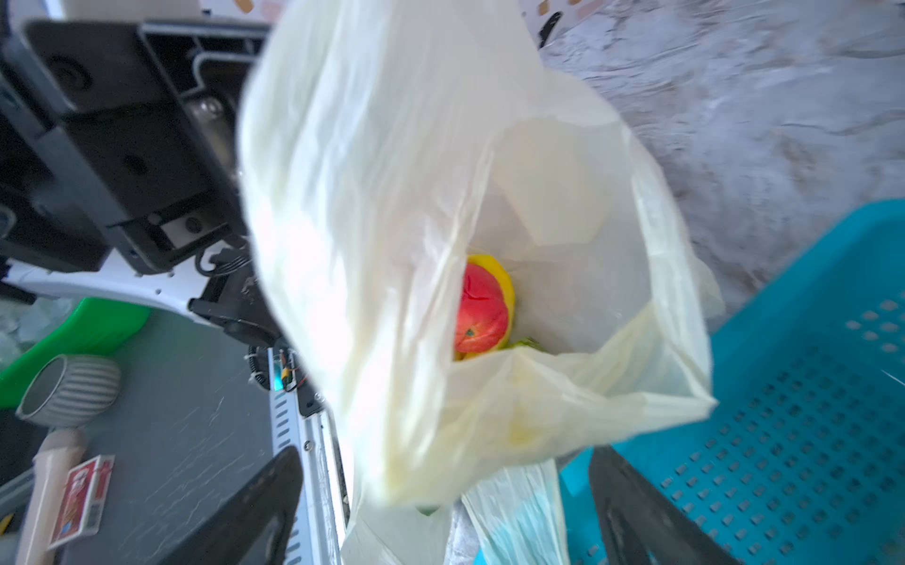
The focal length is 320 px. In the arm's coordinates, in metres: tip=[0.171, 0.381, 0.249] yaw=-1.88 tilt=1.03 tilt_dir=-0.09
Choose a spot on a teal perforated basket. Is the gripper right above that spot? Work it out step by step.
Teal perforated basket: pixel (808, 415)
Where the gripper would land: (511, 468)
Offset right in the picture ≈ 0.209 m
Offset up in the picture ≈ 0.032 m
Picture right, in the arm's axes = (cos(yaw), sin(yaw)) = (cos(-1.88), sin(-1.88)) = (-0.304, -0.953)
Picture up, in the arm's axes = (-sin(yaw), cos(yaw)) = (0.953, -0.304)
Move = offset right × picture right + offset up × picture up = 0.209 × (-0.304, -0.953) + 0.032 × (0.953, -0.304) = (-0.033, -0.209) m
Goal = tip + move = (0.171, 0.381) + (-0.033, -0.209) = (0.138, 0.172) m
Distance to move = √((-0.033)² + (-0.209)²) = 0.212 m
Lined up (within 0.02 m)? 0.212 ≥ 0.02, so no
